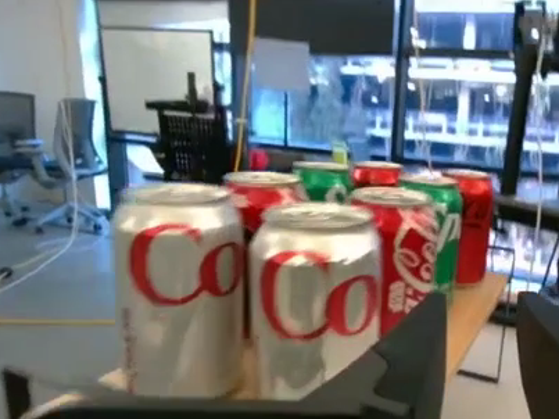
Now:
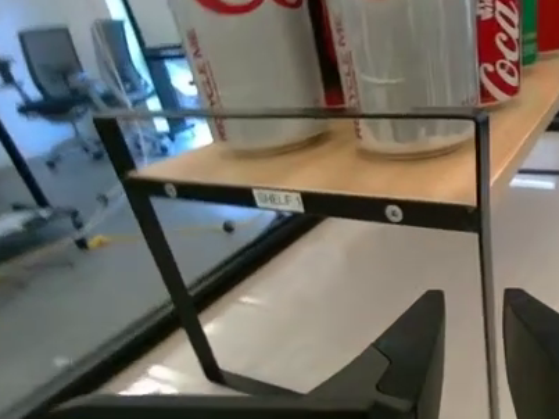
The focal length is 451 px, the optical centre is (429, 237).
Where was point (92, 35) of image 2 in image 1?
[58, 109]
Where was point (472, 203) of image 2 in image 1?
out of view
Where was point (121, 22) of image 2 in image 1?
[92, 103]
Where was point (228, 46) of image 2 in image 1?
[156, 327]
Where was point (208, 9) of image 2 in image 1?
[146, 298]
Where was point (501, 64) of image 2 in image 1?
hidden
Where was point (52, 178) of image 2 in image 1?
out of view
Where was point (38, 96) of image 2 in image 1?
out of view
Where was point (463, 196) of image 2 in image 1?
out of view
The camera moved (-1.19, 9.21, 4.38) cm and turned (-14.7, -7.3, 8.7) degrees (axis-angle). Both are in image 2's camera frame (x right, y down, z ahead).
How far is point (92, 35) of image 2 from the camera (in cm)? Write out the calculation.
Match in image 1: (58, 109)
Lens distortion: too large to triangulate
Depth by eye ≈ 357.8 cm
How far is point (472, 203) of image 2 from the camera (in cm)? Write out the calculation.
Match in image 1: out of view, so can't triangulate
Depth by eye ≈ 16.5 cm
